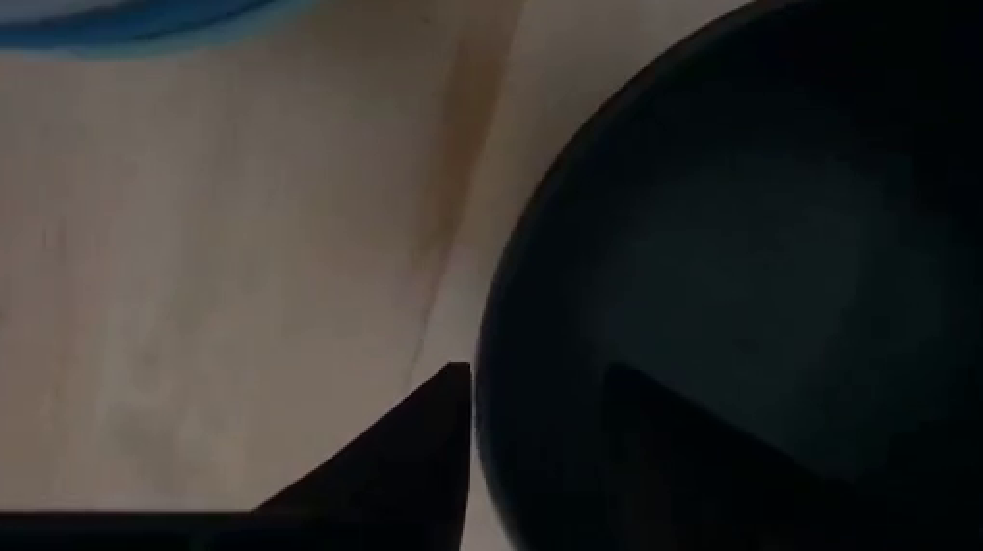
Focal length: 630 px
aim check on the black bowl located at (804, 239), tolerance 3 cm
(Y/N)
N
